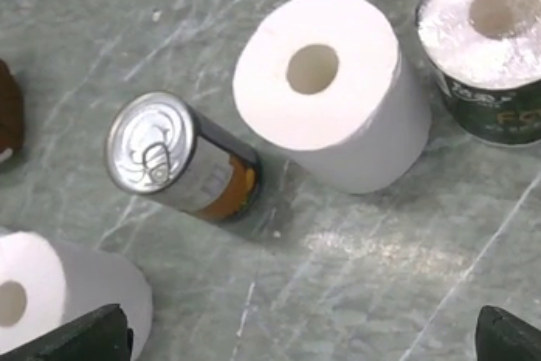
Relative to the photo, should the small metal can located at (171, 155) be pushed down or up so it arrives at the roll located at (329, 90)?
up
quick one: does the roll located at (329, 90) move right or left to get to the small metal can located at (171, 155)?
left
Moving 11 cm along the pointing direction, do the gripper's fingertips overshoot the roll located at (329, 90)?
no
